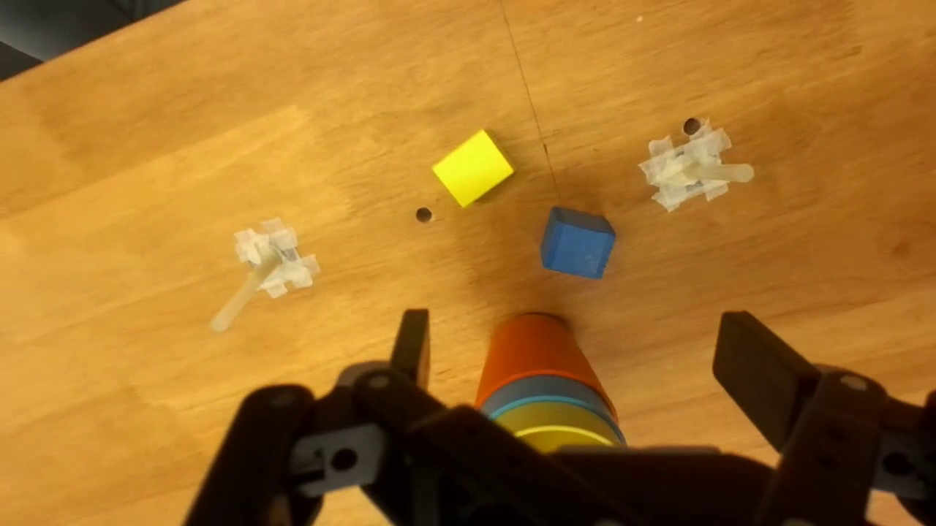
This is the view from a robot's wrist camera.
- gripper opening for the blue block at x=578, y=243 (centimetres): 3.8
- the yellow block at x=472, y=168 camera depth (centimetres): 28.5
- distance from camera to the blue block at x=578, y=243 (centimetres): 29.7
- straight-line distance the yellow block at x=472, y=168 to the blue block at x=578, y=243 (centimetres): 7.2
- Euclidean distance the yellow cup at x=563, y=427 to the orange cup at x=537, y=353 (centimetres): 6.6
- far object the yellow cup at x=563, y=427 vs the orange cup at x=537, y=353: orange cup
